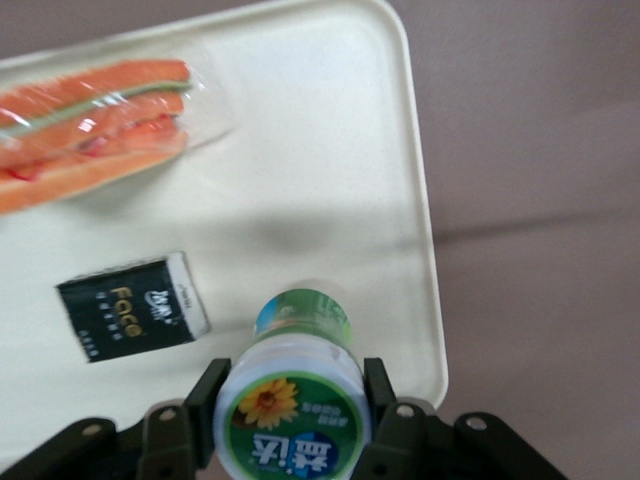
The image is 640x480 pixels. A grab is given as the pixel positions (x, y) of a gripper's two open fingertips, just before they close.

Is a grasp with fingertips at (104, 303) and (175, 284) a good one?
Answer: No

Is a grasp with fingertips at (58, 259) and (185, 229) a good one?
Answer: No

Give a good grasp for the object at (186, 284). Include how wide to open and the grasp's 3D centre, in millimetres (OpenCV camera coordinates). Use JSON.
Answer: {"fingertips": [[122, 246], [161, 352]], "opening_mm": 75, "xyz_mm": [-118, 40, 248]}

